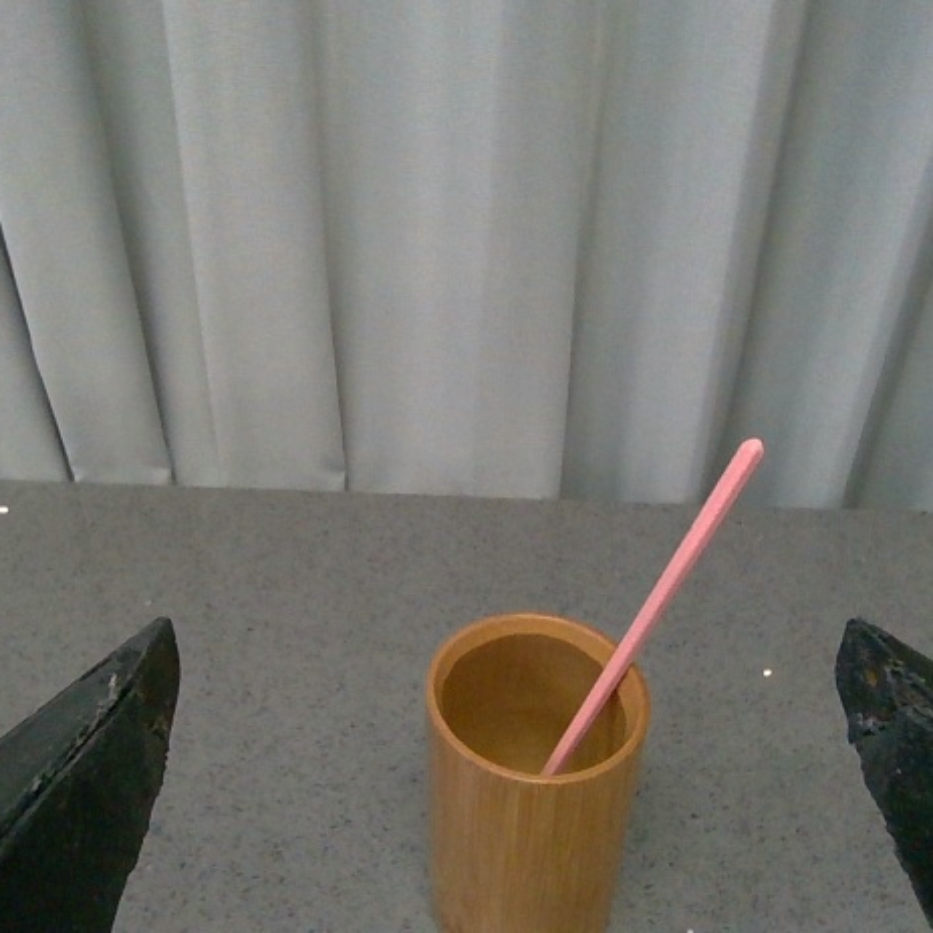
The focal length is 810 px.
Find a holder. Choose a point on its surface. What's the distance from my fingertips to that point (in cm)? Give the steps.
Where the fingertips would meet: pixel (489, 639), depth ≈ 10.0 cm
Holder: pixel (537, 815), depth ≈ 27.3 cm
Forward = object depth − fingertip depth = 27.3 − 10.0 = 17.3 cm
Right of the fingertips ≈ 3.0 cm
Down from the fingertips ≈ 9.9 cm
Straight-line distance = √(forward² + right² + down²) = √(17.3² + 3.0² + 9.9²) = 20.2 cm
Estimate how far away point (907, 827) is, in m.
0.09
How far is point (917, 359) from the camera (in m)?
0.63
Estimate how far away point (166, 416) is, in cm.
62.9
